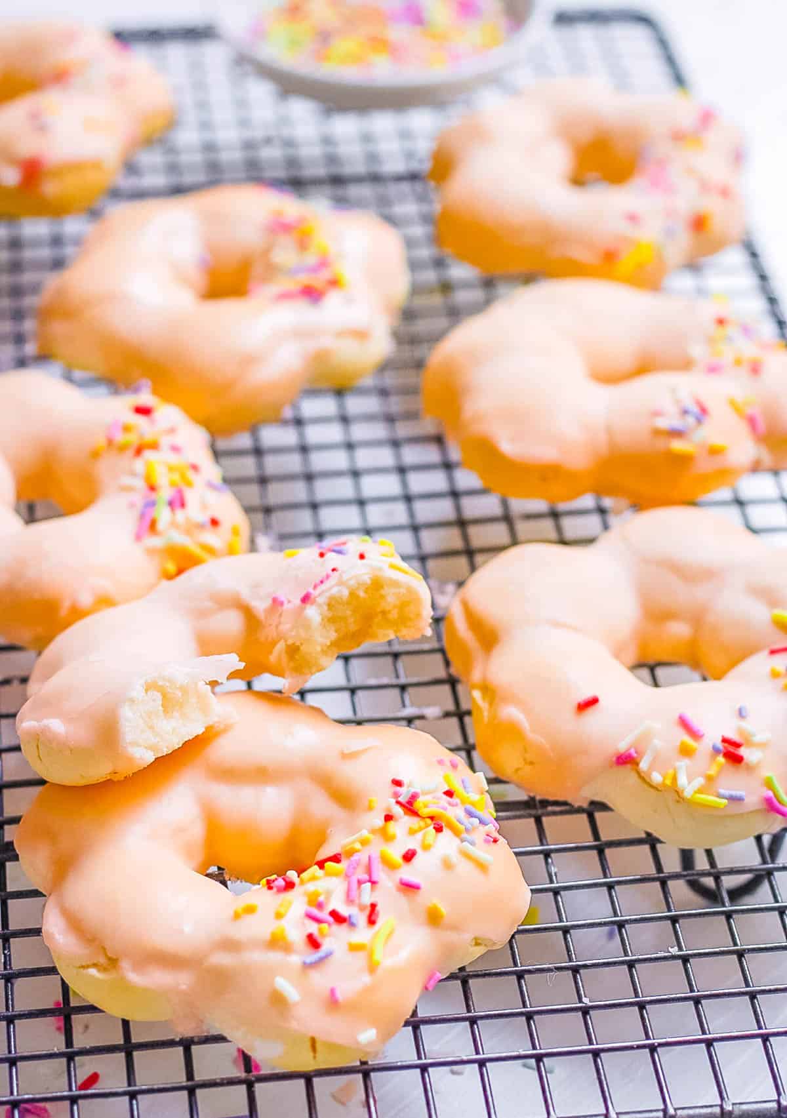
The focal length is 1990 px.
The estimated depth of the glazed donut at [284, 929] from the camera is 13.2 in.
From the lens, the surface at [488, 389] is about 17.2 in away.
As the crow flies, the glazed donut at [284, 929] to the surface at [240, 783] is 1.4 in.
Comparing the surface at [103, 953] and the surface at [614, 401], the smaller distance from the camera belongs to the surface at [103, 953].
